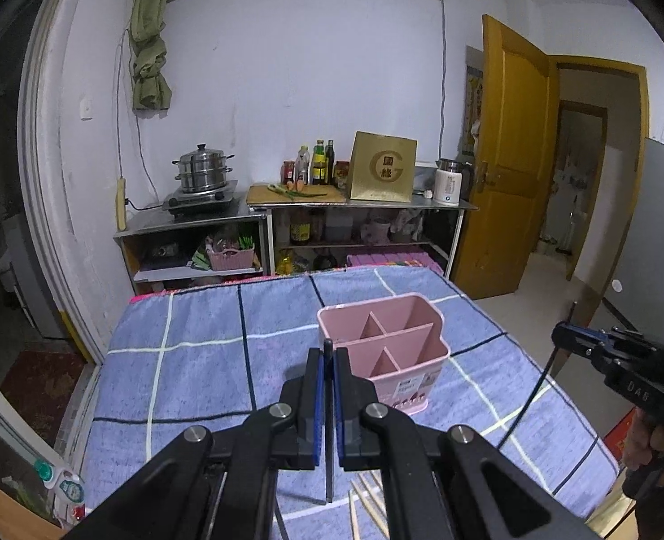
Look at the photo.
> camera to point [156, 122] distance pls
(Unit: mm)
1179 mm
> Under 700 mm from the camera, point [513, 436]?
Yep
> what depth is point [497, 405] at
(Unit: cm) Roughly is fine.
34 cm
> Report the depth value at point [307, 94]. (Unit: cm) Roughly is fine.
133 cm
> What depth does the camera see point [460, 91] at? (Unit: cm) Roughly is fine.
144 cm
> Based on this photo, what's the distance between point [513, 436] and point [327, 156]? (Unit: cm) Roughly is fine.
152 cm
